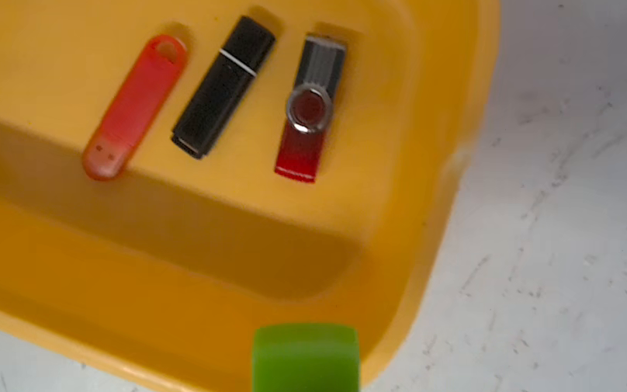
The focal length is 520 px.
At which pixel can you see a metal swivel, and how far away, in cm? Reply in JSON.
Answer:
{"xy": [310, 105], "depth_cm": 20.6}

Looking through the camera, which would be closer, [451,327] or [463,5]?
[463,5]

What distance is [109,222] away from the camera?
0.225 meters

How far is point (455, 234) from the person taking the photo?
218 millimetres

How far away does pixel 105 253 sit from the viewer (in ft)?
0.722

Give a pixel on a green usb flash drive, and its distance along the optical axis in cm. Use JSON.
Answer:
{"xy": [305, 376], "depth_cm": 8.4}

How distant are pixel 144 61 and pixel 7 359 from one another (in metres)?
0.139

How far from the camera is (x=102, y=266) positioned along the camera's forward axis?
0.690 feet

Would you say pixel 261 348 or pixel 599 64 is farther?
pixel 599 64

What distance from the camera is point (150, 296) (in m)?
0.203

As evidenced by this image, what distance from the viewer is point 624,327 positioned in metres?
0.214

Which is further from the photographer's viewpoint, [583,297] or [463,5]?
[583,297]

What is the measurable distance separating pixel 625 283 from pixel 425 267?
111 millimetres

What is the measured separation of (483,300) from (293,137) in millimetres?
99

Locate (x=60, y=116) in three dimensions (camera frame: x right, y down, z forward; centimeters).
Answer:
(-11.2, -3.3, 22.6)

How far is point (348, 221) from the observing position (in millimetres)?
217

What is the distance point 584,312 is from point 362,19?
0.142 meters

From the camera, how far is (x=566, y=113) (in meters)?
0.213

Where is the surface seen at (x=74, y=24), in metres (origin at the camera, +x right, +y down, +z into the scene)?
(-0.106, -0.071, 0.224)
